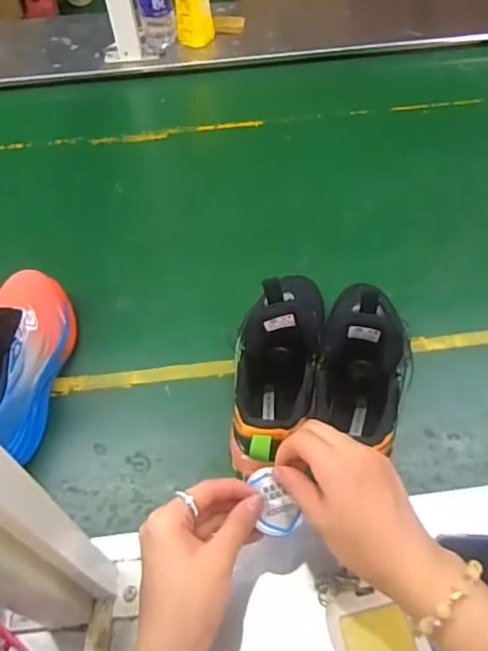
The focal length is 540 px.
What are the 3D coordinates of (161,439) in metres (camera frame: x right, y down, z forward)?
(-0.084, 0.115, 0.583)

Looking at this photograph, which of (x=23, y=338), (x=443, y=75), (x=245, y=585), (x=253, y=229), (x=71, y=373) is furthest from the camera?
(x=443, y=75)

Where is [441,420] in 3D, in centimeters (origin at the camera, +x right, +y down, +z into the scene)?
(20.6, 9.7, 57.5)

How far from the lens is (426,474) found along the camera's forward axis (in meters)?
0.55

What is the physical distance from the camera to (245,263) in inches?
28.24

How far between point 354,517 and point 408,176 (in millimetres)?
544

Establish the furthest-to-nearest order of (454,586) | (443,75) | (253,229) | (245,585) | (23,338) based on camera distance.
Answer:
(443,75) → (253,229) → (23,338) → (245,585) → (454,586)

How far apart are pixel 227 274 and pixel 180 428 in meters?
0.22

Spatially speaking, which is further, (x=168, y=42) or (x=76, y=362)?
(x=168, y=42)

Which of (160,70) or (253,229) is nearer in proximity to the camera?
(253,229)

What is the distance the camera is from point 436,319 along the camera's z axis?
64.7 cm

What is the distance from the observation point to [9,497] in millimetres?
290

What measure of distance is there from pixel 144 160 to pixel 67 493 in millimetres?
513

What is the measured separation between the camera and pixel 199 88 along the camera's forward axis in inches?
40.74

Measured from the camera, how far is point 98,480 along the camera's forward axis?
1.837 feet

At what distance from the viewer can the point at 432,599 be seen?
1.142 ft

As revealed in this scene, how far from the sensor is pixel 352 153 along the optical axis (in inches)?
31.75

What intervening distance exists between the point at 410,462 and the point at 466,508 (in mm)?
357

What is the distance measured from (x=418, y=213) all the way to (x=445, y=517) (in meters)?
0.45

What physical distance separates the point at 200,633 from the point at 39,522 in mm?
120

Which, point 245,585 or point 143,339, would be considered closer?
point 245,585

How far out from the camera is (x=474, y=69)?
96.3 centimetres

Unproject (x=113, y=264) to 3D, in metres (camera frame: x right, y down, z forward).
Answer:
(-0.174, -0.084, 0.727)
